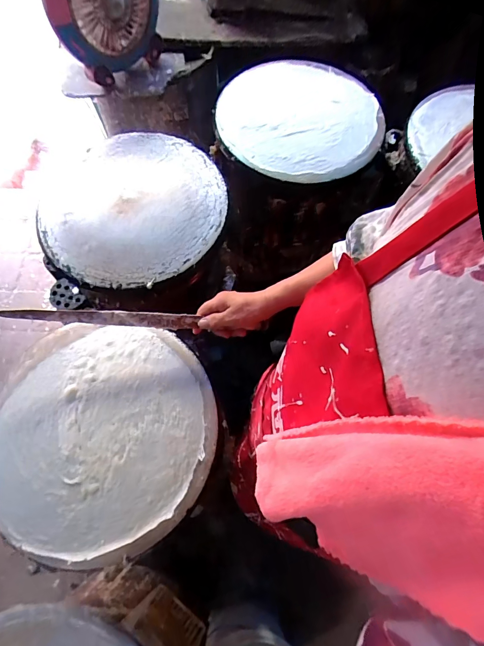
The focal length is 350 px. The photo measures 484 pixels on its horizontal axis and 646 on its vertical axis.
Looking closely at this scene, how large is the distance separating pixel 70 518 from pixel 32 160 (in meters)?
2.319

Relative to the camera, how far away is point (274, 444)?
342mm

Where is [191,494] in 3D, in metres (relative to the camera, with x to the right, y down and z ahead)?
(-0.076, 0.258, 0.526)

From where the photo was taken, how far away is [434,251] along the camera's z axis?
232 mm

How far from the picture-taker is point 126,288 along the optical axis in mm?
652

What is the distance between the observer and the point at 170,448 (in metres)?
0.537

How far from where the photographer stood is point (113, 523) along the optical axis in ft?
1.672

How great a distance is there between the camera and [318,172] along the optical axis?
74.7 cm

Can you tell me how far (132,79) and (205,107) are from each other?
0.233 meters

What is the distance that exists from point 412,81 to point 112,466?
128.3 centimetres

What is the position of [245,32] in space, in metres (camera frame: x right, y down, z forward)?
(0.009, -0.797, 0.955)

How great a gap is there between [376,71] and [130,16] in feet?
2.234

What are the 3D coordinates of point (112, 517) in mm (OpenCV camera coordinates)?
(-190, 286, 510)

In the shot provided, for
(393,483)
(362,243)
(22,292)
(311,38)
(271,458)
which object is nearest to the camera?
(393,483)

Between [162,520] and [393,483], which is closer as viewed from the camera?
[393,483]

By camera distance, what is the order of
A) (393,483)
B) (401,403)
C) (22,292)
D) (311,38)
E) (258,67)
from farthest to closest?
(22,292), (311,38), (258,67), (401,403), (393,483)

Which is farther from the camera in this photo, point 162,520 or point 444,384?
point 162,520

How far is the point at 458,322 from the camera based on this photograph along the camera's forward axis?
19.9cm

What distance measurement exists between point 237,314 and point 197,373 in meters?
0.133

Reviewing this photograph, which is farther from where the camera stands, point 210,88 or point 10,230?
point 10,230

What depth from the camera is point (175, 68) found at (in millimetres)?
916

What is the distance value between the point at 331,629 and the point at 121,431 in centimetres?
118.4

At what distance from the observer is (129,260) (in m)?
0.656
